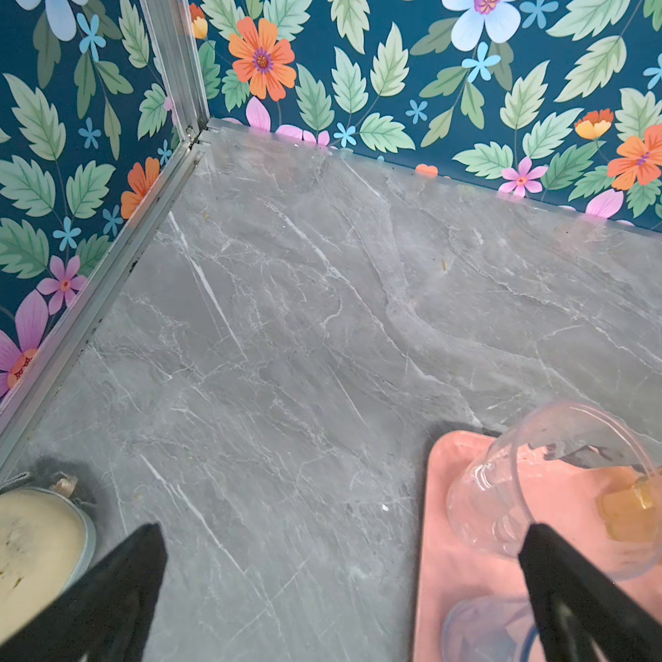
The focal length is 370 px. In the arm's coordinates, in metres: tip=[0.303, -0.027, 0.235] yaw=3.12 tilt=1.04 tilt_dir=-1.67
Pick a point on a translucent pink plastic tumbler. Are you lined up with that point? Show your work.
Translucent pink plastic tumbler: pixel (572, 431)
Going straight down, the gripper lands at: (314, 570)
Error right in the picture ≈ 0.154 m
Error up in the picture ≈ 0.066 m
Picture right, in the arm's axes = (cos(yaw), sin(yaw)) = (cos(3.12), sin(3.12)) = (-1.000, 0.022)
Picture up, in the arm's axes = (-sin(yaw), cos(yaw)) = (-0.022, -1.000)
Move = error right × picture right + error up × picture up = 0.154 × (-1.000, 0.022) + 0.066 × (-0.022, -1.000) = (-0.155, -0.063) m
New position = tip + move = (0.303, -0.027) + (-0.155, -0.063) = (0.148, -0.090) m
Distance to move = √((-0.155)² + (-0.063)²) = 0.167 m
Lined up (within 0.02 m)? 0.167 ≥ 0.02, so no
